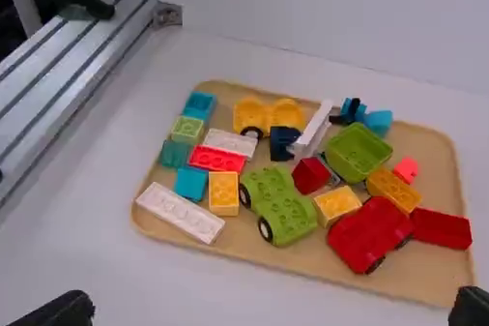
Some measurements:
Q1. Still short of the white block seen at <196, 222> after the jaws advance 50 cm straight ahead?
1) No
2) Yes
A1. 1

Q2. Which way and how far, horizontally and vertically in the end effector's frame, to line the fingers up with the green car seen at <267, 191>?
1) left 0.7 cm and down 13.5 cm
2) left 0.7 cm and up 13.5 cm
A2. 1

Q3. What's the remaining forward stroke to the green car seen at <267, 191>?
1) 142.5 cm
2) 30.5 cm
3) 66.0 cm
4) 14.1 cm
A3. 2

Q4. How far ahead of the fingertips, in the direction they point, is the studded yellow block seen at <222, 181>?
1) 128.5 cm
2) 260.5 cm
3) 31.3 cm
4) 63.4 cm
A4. 3

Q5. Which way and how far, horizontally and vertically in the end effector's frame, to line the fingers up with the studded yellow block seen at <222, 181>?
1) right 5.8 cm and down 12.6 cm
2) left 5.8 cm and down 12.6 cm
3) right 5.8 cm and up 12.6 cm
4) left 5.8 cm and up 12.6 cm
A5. 2

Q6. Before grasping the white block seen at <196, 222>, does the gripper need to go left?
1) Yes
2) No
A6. 1

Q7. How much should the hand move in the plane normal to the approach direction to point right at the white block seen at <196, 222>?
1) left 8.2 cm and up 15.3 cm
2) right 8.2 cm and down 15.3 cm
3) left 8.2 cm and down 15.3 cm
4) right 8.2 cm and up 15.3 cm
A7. 3

